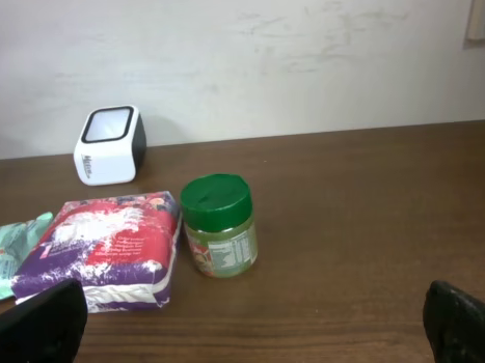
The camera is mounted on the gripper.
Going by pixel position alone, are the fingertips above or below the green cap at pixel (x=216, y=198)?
Below.
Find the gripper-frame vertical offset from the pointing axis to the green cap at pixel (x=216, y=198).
7.5 cm down.
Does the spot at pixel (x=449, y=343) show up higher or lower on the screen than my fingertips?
Lower.
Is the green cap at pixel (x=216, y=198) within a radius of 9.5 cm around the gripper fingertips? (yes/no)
No.
